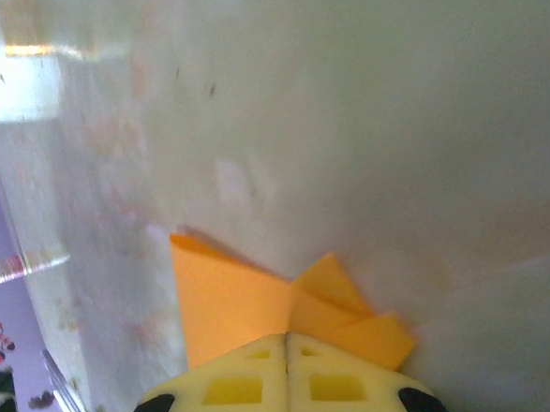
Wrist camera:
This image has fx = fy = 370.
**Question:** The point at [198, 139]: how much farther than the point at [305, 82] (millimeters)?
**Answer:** My estimate is 33 mm.

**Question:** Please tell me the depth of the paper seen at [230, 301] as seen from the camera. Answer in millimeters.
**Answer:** Roughly 109 mm from the viewpoint.

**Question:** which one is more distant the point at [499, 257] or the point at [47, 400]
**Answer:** Probably the point at [47, 400].

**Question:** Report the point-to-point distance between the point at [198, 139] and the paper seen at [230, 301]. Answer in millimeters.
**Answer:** The distance is about 48 mm.

